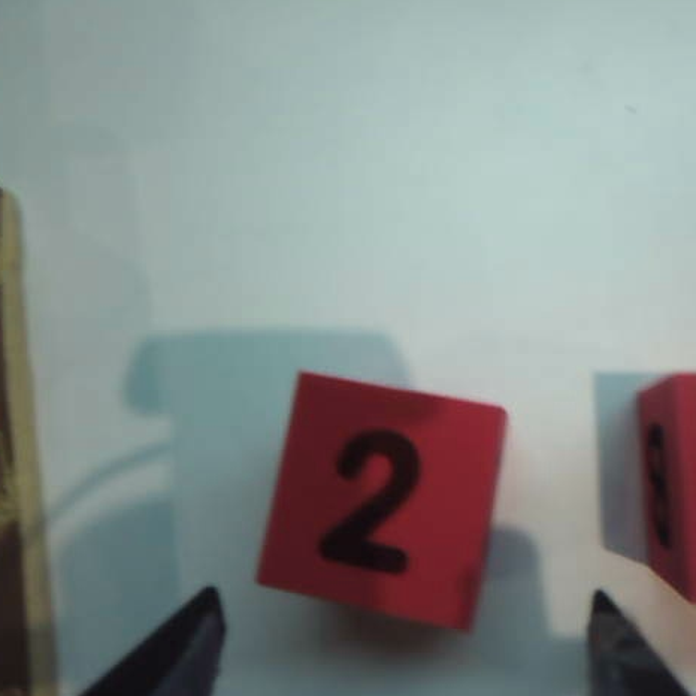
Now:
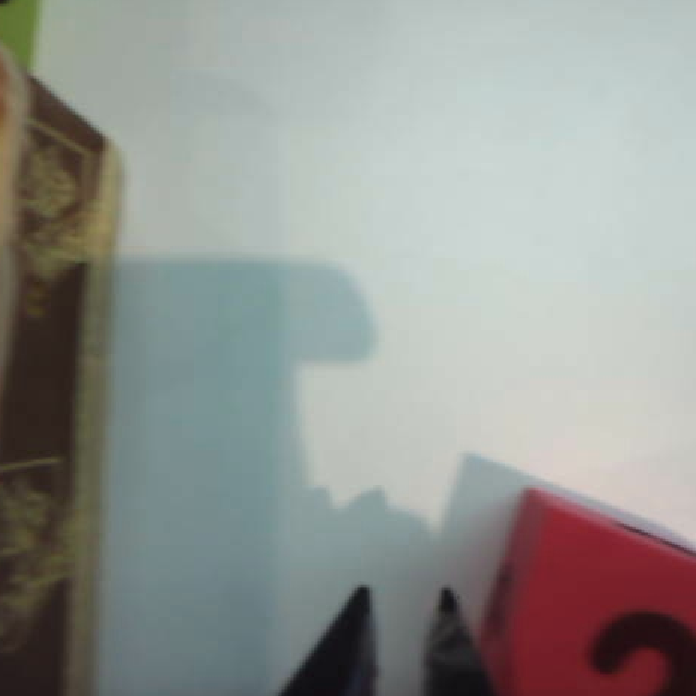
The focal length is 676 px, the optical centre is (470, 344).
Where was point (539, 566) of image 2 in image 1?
[303, 419]
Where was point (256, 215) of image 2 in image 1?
[122, 225]
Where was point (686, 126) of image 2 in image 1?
[445, 93]
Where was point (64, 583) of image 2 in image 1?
[15, 523]
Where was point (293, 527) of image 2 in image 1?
[183, 457]
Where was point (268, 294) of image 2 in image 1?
[140, 284]
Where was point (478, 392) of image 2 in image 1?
[311, 328]
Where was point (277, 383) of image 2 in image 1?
[156, 350]
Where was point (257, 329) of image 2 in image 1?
[135, 312]
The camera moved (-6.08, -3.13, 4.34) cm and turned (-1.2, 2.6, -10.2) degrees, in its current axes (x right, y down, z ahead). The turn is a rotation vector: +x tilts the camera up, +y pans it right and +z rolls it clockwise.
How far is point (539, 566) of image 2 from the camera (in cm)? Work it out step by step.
Match in image 1: (303, 419)
Lens distortion: small
Without the rotation = (303, 419) rotated by (1.2, -2.6, 10.2) degrees = (261, 372)
Parallax in x = 261 − 539 = -278 px
Pixels from centre = 261 − 470 = -209 px
Depth = (focal length × move right − pixels from centre × move ahead) / parallax = (676 × (-6.08) − (-209) × 4.34) / (-278) = (-4110.08 − (-907.06)) / (-278) = -3203.02 / (-278) = 11.5 cm
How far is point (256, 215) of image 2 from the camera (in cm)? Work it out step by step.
Match in image 1: (122, 225)
Lens distortion: small
Without the rotation = (122, 225) rotated by (1.2, -2.6, 10.2) degrees = (109, 143)
Parallax in x = 109 − 256 = -147 px
Pixels from centre = 109 − 470 = -361 px
Depth = (focal length × move right − pixels from centre × move ahead) / parallax = (676 × (-6.08) − (-361) × 4.34) / (-147) = (-4110.08 − (-1566.74)) / (-147) = -2543.34 / (-147) = 17.3 cm
